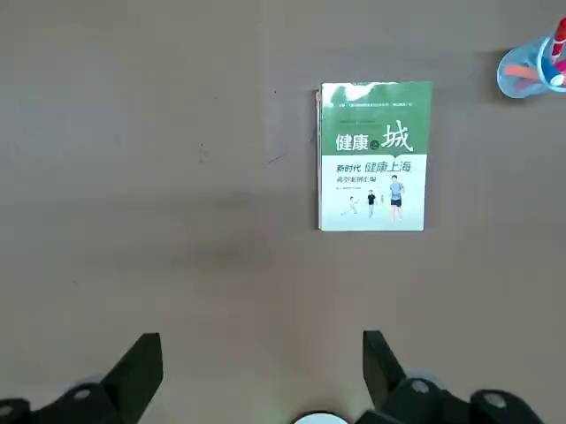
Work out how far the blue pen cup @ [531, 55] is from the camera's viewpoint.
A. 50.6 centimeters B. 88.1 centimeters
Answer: A.
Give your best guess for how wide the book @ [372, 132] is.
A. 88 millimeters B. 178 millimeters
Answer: B.
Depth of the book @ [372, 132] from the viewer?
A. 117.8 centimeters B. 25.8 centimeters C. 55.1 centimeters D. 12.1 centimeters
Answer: C.
